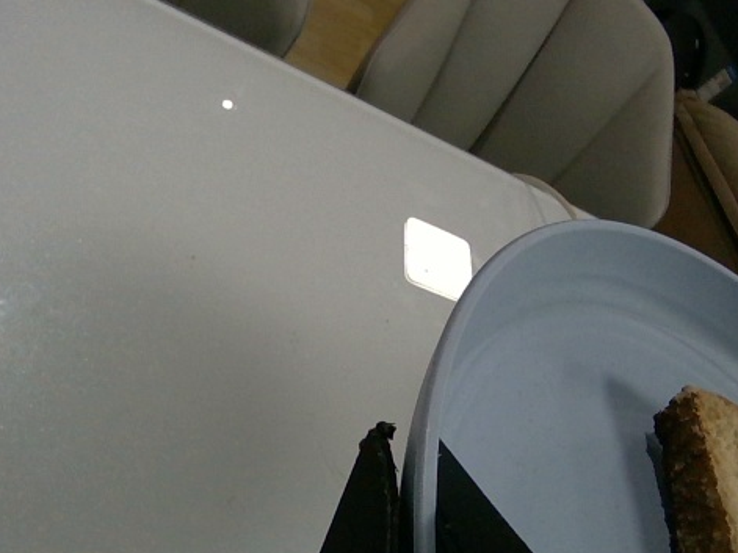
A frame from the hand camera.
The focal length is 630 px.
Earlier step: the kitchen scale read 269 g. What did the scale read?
The scale read 269 g.
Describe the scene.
A pale blue dish holding a piece of browned bread is in the lower right, with dark gripper fingers at its rim. Beneath it is a glossy, light grey table reflecting bright light. Light-coloured seating and a bit of wooden floor are visible beyond the table's edge.
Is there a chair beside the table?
Yes, a light-coloured padded chair is beside the table.
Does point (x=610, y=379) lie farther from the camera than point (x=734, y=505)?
yep
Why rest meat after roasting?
So it keeps more of its juices
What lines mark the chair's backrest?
Long seams between padded panels
